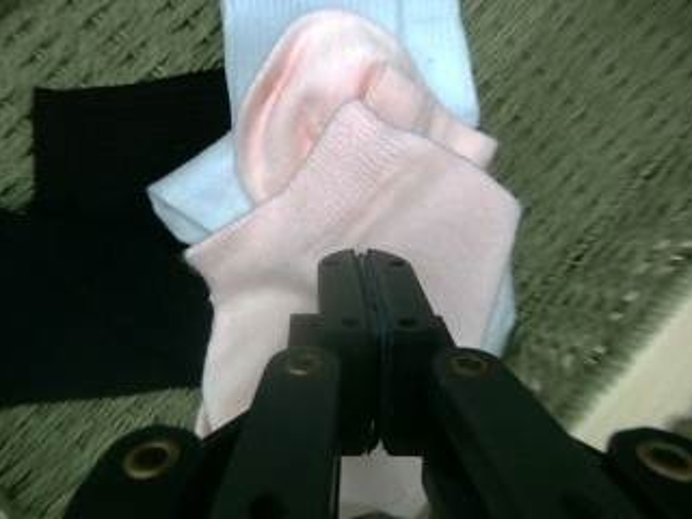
In this picture, how far from the camera is pixel [323, 113]? (Unit: cm) -> I'd estimate 15.2 centimetres.
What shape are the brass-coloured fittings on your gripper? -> They are round, like small rings.
What's the camera depth reading for the pale blue sock seen at [191, 195]? (Unit: cm) -> Estimated at 16.0 centimetres.
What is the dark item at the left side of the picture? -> It is a piece of black fabric that looks like a sock.
Which is farther away in this picture, the pink sock seen at [377, 204] or the spot seen at [20, 293]? -> The spot seen at [20, 293] sits farther back.
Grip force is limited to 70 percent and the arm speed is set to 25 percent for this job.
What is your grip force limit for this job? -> 70 percent
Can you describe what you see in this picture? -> Your black gripper is over pale pink and light blue socks, with black fabric beside them on a green textured surface.
